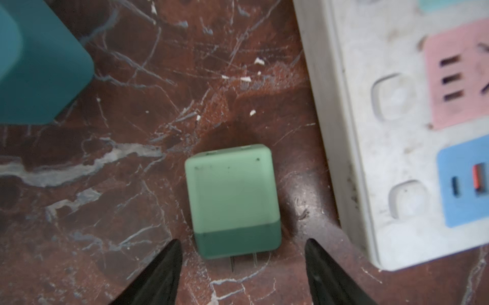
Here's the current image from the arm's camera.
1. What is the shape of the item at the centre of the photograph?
It is a roughly rectangular block with slightly rounded corners.
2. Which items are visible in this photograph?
Green block, teal object, white panel with knobs, gripper fingers, marbled surface
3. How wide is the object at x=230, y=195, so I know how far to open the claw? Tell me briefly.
Edge to edge, the object at x=230, y=195 spans 0.042 m.
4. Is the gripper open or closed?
Open
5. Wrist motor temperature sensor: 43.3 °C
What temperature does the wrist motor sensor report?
43.3 °C
